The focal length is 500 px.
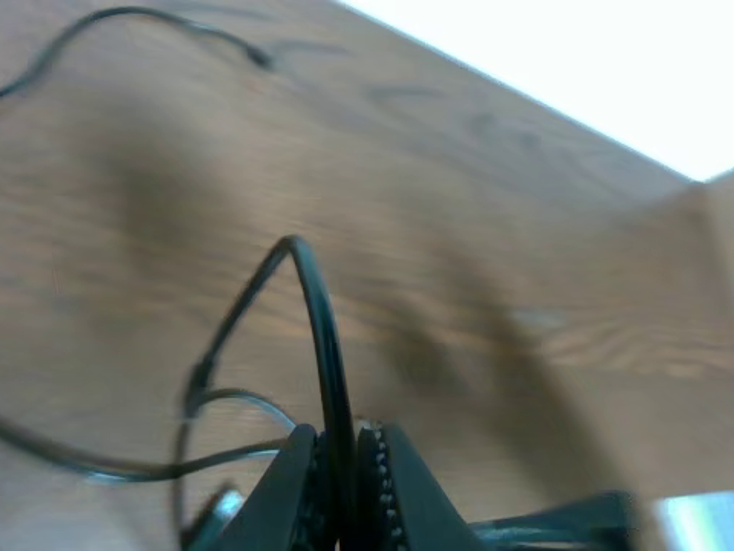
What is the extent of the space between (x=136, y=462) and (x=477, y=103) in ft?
1.638

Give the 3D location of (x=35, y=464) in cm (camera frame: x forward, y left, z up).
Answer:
(24.6, 17.0, -9.7)

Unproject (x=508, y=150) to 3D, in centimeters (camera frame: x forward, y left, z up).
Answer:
(57.9, -16.3, 14.4)

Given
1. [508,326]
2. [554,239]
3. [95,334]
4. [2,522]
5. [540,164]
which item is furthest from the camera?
[540,164]

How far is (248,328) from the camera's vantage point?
1.096 ft

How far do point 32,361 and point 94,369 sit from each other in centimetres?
3.0

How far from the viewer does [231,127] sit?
37.7 centimetres

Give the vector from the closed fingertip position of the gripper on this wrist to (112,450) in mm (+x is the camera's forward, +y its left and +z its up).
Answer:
(172, 136, -63)

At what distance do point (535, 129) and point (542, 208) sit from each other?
4.66 inches

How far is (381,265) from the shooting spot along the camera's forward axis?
41.8 centimetres

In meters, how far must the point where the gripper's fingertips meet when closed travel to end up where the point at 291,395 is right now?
0.250

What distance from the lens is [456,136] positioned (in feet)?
1.747

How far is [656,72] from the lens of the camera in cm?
64.4

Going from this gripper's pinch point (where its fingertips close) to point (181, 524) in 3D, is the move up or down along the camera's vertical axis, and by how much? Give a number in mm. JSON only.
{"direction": "down", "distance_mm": 106}

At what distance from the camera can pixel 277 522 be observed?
0.201ft

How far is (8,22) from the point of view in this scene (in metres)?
0.306

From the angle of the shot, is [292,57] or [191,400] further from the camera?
[292,57]

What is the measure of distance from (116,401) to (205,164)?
172 millimetres

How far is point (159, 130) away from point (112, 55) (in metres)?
0.062

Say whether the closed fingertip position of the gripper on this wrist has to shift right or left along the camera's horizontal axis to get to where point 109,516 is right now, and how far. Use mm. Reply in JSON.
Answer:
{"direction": "left", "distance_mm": 133}

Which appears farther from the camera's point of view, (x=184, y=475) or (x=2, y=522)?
(x=184, y=475)

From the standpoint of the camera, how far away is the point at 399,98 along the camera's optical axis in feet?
1.642

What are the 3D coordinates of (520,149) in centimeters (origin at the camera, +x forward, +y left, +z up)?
(59.5, -18.2, 15.0)

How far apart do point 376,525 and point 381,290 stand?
1.102ft

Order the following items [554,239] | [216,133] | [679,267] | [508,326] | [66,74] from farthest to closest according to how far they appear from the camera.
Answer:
1. [679,267]
2. [554,239]
3. [508,326]
4. [216,133]
5. [66,74]

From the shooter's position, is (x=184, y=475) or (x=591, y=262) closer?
(x=184, y=475)

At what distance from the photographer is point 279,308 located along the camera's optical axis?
351mm
